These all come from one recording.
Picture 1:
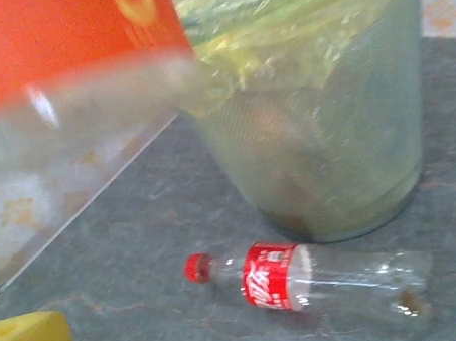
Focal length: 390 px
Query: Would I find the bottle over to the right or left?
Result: Right
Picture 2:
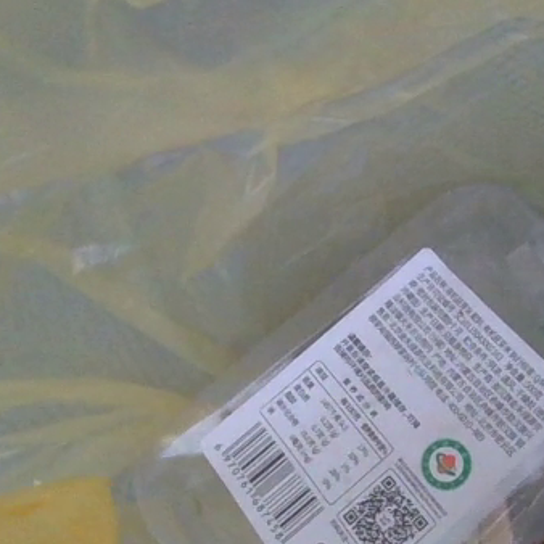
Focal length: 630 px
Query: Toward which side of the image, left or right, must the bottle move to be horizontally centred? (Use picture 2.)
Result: Left
